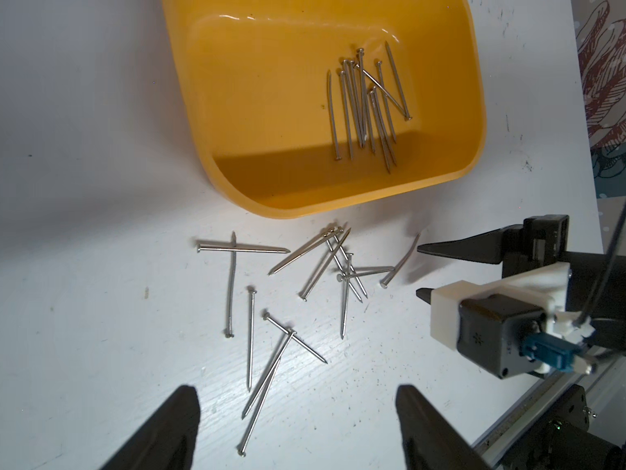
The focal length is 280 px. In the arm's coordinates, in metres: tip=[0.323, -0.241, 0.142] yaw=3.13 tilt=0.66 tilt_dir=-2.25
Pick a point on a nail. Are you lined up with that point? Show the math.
Nail: pixel (390, 275)
Spot straight below the gripper: (226, 316)
Gap right in the picture ≈ 0.163 m
Gap up in the picture ≈ 0.023 m
Picture right, in the arm's axes = (cos(yaw), sin(yaw)) = (cos(3.13), sin(3.13)) = (-1.000, 0.012)
Picture up, in the arm's axes = (-sin(yaw), cos(yaw)) = (-0.012, -1.000)
Move = gap right × picture right + gap up × picture up = 0.163 × (-1.000, 0.012) + 0.023 × (-0.012, -1.000) = (-0.163, -0.021) m
Goal = tip + move = (0.323, -0.241) + (-0.163, -0.021) = (0.160, -0.262) m
Length of the move = √((-0.163)² + (-0.021)²) = 0.164 m
Lined up (within 0.02 m)? 0.164 ≥ 0.02, so no
